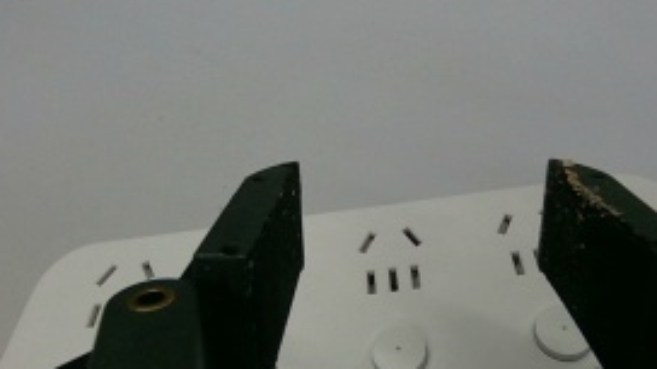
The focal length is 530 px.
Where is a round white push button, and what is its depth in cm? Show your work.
Position in the image: (399, 353)
Opposite edges: (373, 352), (426, 352)
Size in pixels = 426 − 373 = 53 px
Actual size ≈ 1.3 cm
Distance = focal length × actual size ÷ size in pixels = 530 × 1.3 ÷ 53 = 13.0 cm
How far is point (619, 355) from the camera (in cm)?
7.8
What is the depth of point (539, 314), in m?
0.135
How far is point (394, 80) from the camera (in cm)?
26.5
